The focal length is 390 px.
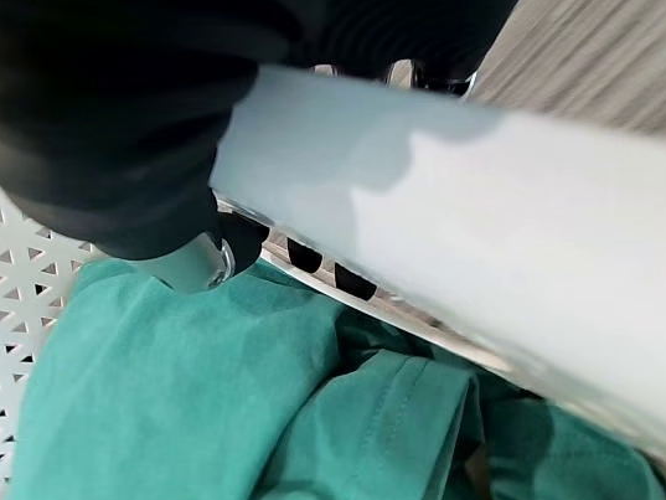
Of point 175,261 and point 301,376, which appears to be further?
point 301,376

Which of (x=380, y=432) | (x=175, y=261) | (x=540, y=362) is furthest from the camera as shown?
(x=380, y=432)

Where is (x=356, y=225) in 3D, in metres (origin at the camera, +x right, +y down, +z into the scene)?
(0.004, -0.004, 0.062)

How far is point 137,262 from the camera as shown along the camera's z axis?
82 mm

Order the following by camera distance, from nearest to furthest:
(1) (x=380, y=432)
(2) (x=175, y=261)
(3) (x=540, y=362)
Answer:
(3) (x=540, y=362)
(2) (x=175, y=261)
(1) (x=380, y=432)

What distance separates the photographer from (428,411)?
4.75 inches

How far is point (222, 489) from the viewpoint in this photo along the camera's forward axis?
0.125 metres

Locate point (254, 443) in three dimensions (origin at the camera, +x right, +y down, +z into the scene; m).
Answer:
(-0.025, 0.063, 0.122)

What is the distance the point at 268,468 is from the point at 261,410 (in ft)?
0.059

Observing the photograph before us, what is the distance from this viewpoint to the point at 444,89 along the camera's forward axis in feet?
0.286

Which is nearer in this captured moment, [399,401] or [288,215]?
[288,215]

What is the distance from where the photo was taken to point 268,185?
0.220 feet

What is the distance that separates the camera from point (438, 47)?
0.248 feet

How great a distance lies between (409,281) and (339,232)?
0.014m

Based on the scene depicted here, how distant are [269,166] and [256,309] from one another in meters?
0.089

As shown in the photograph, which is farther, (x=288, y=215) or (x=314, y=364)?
(x=314, y=364)

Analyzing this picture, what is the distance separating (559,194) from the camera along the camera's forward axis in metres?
0.049

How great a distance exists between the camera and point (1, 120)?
49mm

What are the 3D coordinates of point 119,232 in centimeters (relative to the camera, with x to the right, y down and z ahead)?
(-3.8, -0.3, 6.9)

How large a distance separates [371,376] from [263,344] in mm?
40

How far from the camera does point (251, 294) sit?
148 millimetres

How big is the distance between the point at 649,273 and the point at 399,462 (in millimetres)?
91

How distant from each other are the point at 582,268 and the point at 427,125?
0.086ft
